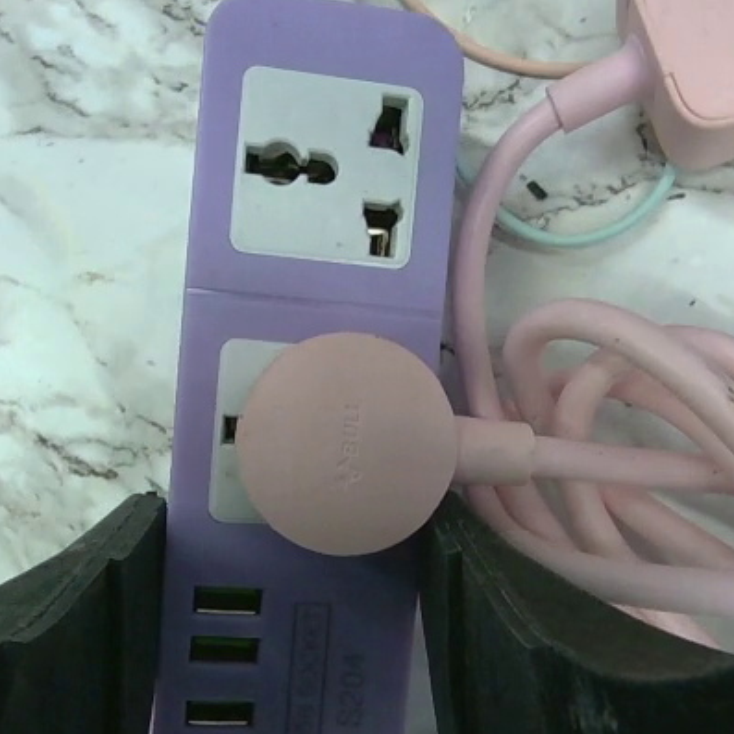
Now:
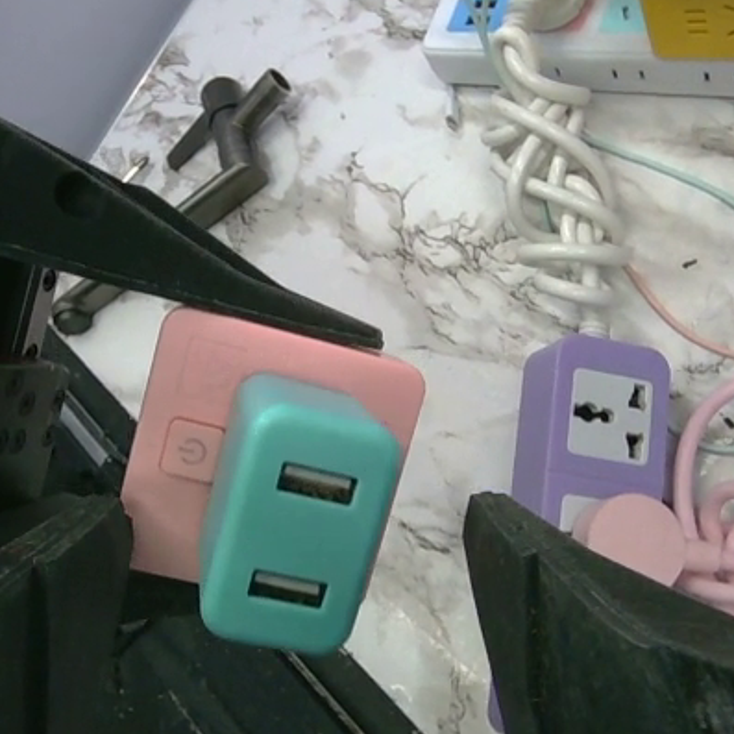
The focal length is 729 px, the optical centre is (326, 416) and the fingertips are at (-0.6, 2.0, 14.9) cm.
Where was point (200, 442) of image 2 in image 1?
out of view
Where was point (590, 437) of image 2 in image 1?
[284, 216]
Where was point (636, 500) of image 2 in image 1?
[354, 342]
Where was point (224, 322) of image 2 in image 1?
out of view
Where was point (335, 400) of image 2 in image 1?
out of view
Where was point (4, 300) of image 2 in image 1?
out of view
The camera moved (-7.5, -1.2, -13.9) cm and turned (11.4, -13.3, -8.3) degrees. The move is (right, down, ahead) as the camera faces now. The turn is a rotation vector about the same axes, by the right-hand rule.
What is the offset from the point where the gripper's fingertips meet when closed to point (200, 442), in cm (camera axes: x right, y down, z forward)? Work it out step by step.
Match in image 1: out of view, so can't triangulate
Estimated depth: about 15.3 cm
Right of the camera = (x - centre x) * depth / focal length = (200 - 326) * 15.3 / 729 = -2.6 cm
Down from the camera = (y - centre y) * depth / focal length = (442 - 416) * 15.3 / 729 = 0.5 cm
From the fingertips = (right, down, depth) - fingertips = (-2.6, 0.5, 15.3) - (-0.6, 2.0, 14.9) = (-2.0, -1.5, 0.4) cm
Between the fingers? maybe
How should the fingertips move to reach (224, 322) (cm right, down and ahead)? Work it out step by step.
Match in image 1: out of view, so can't triangulate
Estimated depth: about 15.2 cm
Right of the camera = (x - centre x) * depth / focal length = (224 - 326) * 15.2 / 729 = -2.1 cm
Down from the camera = (y - centre y) * depth / focal length = (322 - 416) * 15.2 / 729 = -2.0 cm
From the fingertips = (right, down, depth) - fingertips = (-2.1, -2.0, 15.2) - (-0.6, 2.0, 14.9) = (-1.5, -4.0, 0.3) cm
Between the fingers? no
